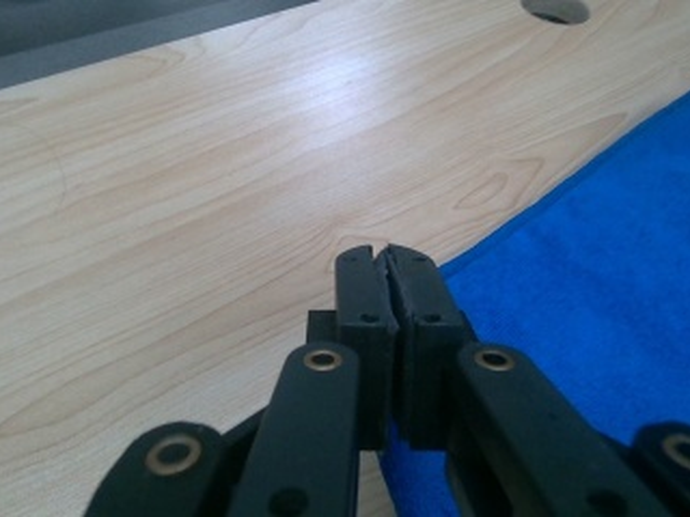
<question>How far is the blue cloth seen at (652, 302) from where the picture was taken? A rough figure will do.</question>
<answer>roughly 192 mm</answer>
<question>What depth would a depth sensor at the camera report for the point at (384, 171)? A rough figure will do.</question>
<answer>roughly 224 mm</answer>
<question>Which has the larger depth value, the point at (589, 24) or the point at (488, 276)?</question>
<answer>the point at (589, 24)</answer>
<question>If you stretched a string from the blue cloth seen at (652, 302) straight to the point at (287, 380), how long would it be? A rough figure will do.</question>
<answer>roughly 183 mm</answer>
